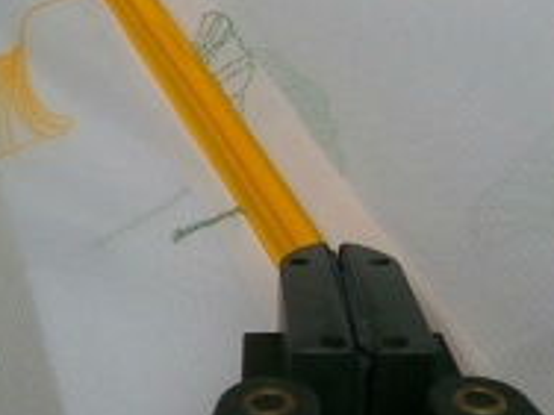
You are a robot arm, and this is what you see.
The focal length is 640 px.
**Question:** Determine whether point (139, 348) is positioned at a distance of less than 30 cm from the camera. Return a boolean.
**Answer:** true

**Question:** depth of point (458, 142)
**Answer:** 13.6 cm, roughly.

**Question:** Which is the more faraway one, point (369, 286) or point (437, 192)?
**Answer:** Point (437, 192) is the more distant one.

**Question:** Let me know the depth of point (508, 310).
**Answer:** Looks like 12.0 cm.

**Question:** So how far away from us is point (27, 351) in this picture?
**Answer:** Close to 12.9 cm.

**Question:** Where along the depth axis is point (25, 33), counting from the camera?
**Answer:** About 16.7 cm from the camera.

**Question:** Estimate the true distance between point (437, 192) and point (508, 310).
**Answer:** 2.8 cm or so.

